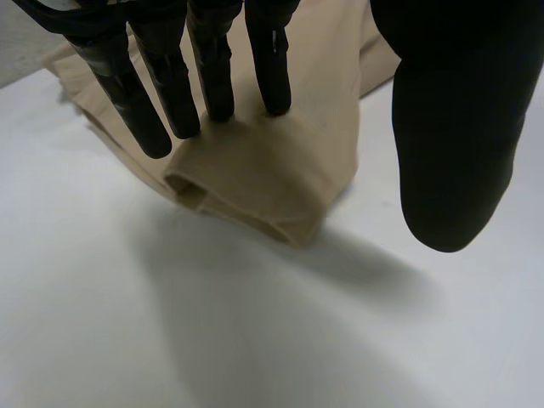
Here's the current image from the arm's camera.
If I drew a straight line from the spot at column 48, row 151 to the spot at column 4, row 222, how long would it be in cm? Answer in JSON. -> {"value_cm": 8.5}
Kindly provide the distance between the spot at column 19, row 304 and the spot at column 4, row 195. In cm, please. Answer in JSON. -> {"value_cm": 13.0}
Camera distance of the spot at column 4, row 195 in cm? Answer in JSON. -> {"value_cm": 25.8}
